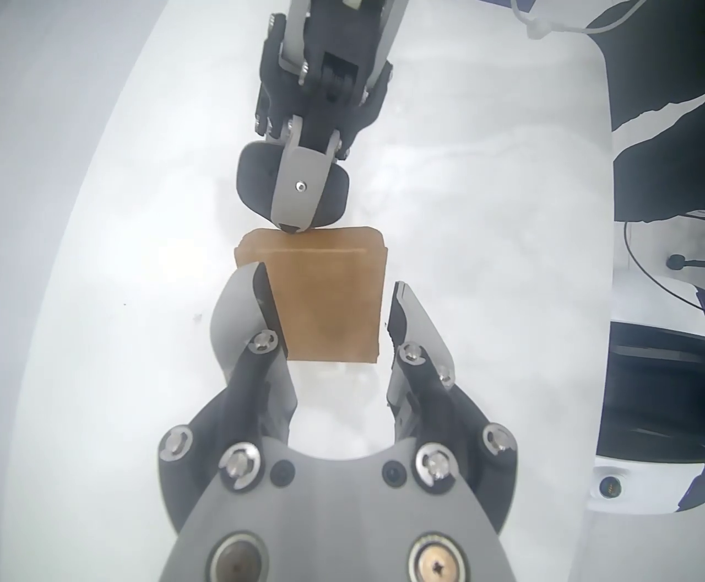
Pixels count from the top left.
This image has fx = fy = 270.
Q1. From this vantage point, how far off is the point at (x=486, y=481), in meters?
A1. 0.06 meters

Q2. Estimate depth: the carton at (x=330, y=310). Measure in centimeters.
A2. 16 centimeters

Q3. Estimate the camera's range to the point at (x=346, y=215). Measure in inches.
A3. 11 inches

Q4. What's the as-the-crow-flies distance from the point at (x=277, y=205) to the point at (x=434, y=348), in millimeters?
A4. 97 millimeters

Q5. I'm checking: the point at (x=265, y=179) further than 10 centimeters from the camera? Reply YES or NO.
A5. YES

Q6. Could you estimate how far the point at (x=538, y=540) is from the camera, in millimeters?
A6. 227 millimeters

